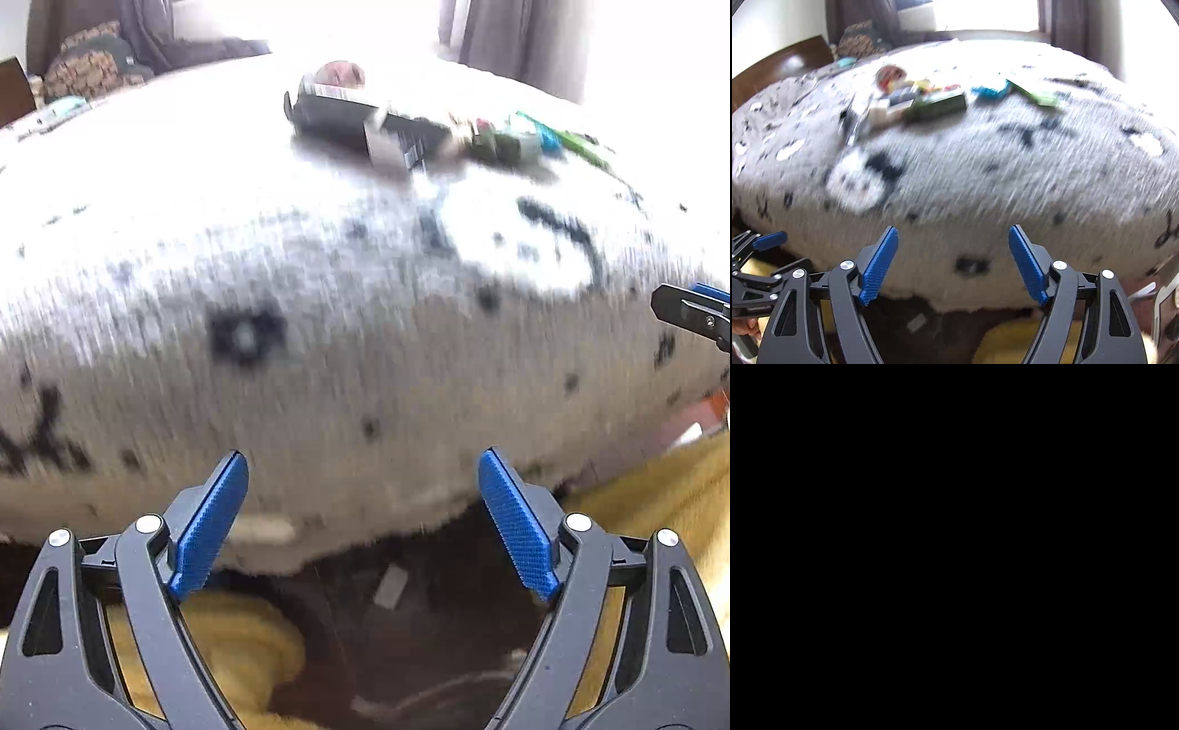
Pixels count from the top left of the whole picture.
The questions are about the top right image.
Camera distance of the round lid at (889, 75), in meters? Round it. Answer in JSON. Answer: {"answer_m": 0.30}
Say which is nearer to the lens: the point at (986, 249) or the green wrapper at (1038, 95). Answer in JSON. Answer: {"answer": "point at (986, 249)"}
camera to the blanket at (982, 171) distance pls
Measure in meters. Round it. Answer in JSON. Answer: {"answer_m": 0.14}
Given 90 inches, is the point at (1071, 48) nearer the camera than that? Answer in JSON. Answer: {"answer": true}
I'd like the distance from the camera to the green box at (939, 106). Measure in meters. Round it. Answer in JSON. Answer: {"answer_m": 0.21}
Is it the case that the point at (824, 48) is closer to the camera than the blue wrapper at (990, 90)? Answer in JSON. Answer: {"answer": false}
